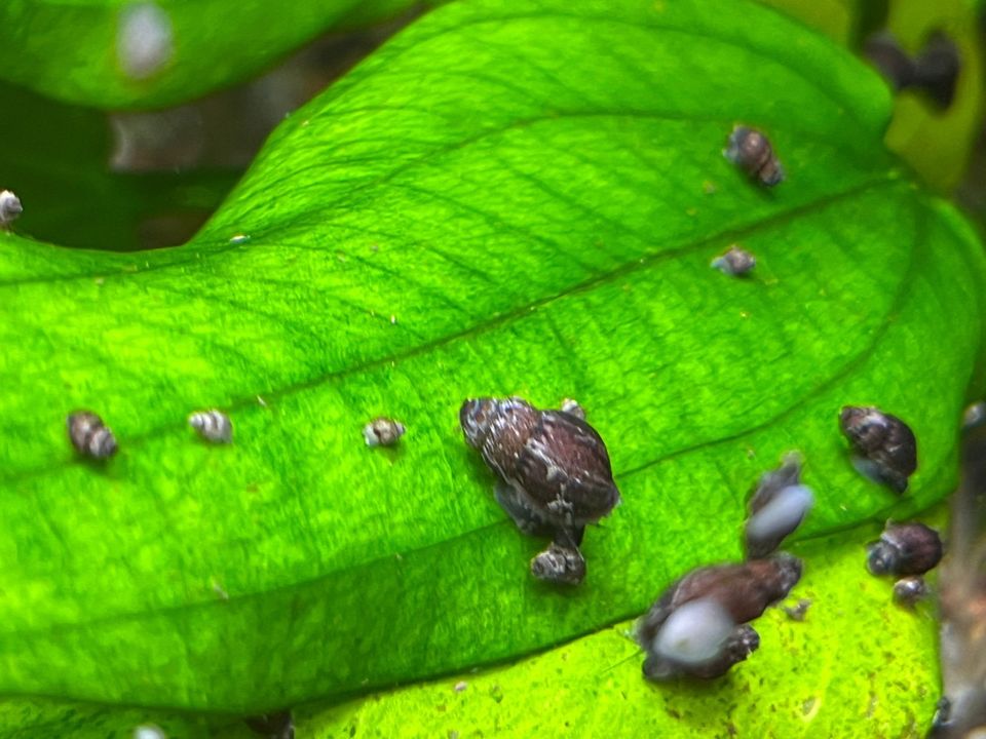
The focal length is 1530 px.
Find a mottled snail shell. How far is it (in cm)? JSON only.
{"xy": [728, 589], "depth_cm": 13.0}
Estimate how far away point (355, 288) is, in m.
0.128
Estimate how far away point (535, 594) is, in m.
0.128
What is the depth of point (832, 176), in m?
0.159
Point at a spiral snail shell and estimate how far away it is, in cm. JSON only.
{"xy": [545, 475], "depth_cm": 12.4}
